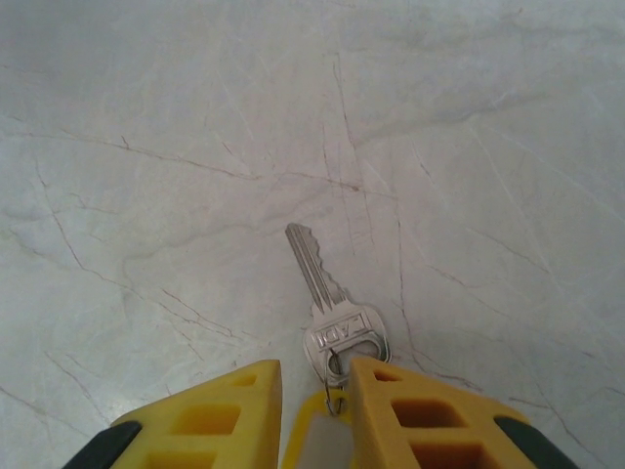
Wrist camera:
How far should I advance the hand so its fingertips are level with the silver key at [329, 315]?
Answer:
~2.7 centimeters
